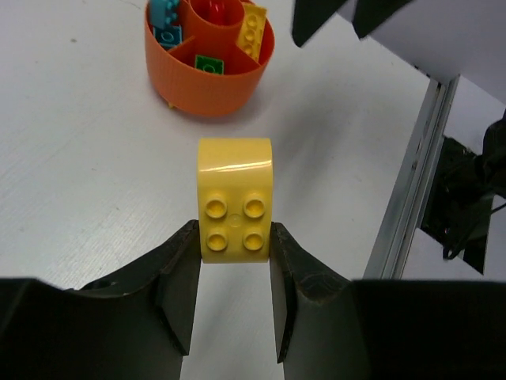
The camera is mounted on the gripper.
What is the real-world size of the yellow lego @ (234, 166) at its longest? Give it in mm. A rough figure will do.
approx. 54 millimetres
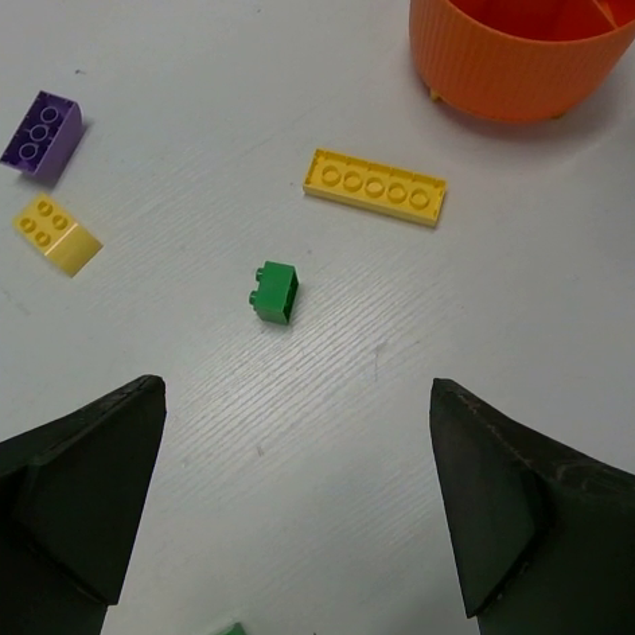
What is the real-world size of the purple lego @ (42, 147) at its longest? Give it in mm. A rough figure will do.
approx. 63 millimetres
